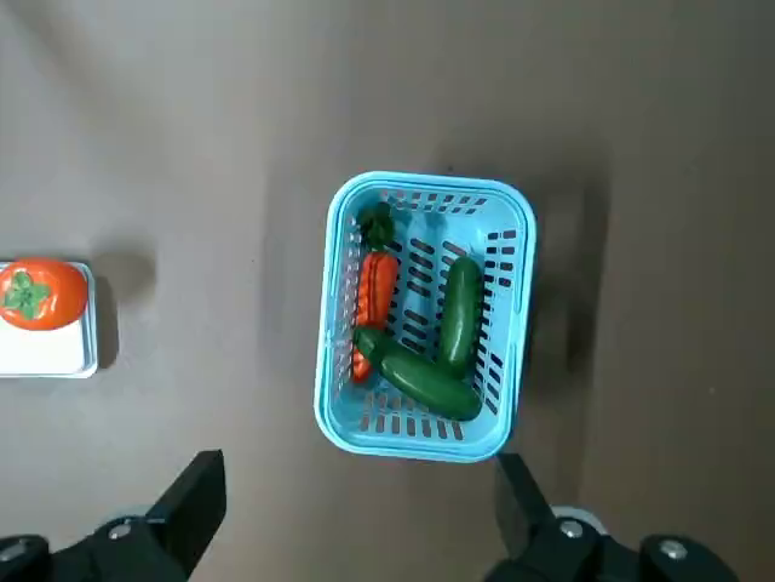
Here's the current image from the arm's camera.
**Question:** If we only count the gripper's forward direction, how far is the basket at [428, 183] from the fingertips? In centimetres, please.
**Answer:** 30.3 centimetres

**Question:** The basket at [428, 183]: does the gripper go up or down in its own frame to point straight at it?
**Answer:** up

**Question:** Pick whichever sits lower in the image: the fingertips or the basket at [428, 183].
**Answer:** the fingertips

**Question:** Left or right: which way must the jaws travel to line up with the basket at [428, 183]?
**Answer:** right

